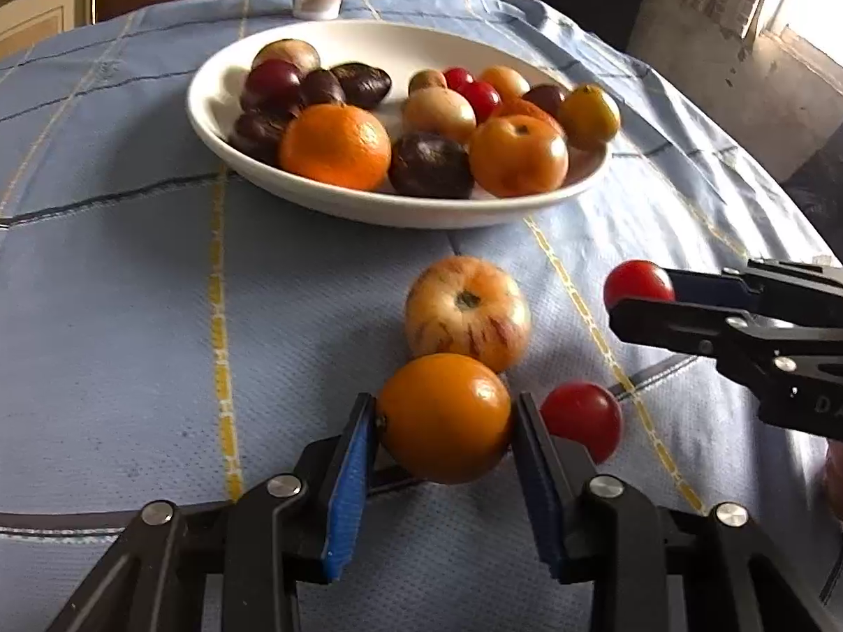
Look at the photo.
Which direction, left or right, in the image should the orange fruit at pixel (445, 417) be carried to place it onto the tomato at pixel (637, 281)?
right
With a barrier placed midway between the tomato at pixel (637, 281) and the striped apple, which side of it in the image, left or right, would the arm reach to grab the tomato at pixel (637, 281)?
right
